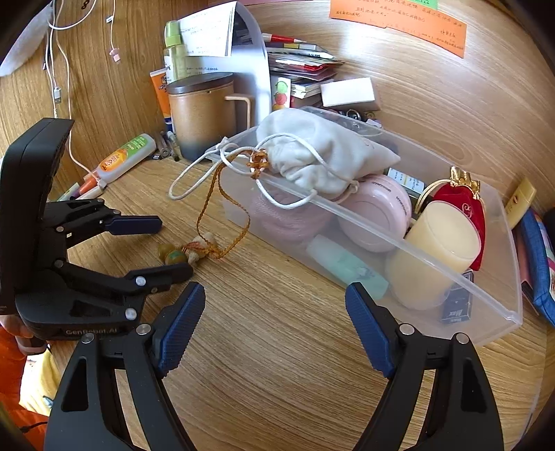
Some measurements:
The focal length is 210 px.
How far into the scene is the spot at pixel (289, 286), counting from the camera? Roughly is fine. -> about 16 centimeters
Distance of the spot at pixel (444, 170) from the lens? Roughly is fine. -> about 17 centimeters
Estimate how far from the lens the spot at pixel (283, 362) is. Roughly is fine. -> about 12 centimeters
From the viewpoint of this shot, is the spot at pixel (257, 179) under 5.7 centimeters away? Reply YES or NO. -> NO
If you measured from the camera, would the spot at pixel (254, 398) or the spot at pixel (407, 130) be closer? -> the spot at pixel (254, 398)
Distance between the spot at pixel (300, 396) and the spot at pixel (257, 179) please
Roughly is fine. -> about 14 centimeters
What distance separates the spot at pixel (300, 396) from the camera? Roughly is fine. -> about 11 centimeters
